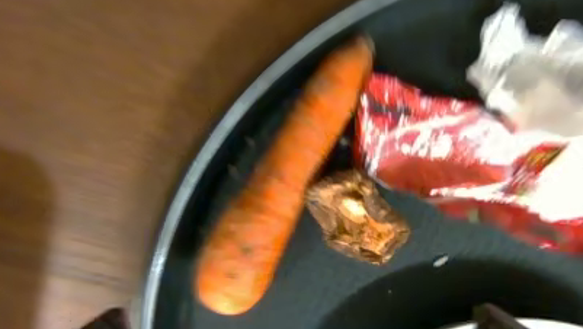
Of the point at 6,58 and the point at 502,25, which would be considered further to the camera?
the point at 6,58

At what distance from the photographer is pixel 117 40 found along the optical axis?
215 mm

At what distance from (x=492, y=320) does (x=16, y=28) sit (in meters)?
0.23

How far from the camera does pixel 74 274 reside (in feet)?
0.75

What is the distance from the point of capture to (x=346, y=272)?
21.6 centimetres

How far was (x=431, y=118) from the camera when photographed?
193mm

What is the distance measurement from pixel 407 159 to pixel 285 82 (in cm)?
6.0

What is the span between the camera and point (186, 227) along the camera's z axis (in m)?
0.21

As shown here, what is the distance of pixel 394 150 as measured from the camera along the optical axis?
0.647 feet

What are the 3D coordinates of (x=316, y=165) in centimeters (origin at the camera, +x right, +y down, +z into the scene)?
(1.0, 0.0, 19.0)

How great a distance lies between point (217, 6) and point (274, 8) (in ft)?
0.08

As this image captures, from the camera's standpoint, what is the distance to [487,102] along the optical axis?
19.1cm

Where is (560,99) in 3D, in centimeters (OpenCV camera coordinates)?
(10.6, -2.6, 18.2)

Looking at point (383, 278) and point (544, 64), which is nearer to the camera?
point (544, 64)

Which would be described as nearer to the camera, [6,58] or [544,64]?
[544,64]

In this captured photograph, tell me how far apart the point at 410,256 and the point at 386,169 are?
4.4 centimetres

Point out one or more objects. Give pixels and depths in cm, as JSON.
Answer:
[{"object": "crumpled white tissue", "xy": [566, 86], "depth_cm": 18.3}, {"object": "red wrapper", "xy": [477, 172], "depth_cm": 19.6}, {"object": "brown food scrap", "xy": [356, 217], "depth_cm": 19.1}, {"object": "orange carrot", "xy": [281, 172], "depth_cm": 18.7}]

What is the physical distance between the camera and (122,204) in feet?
0.73
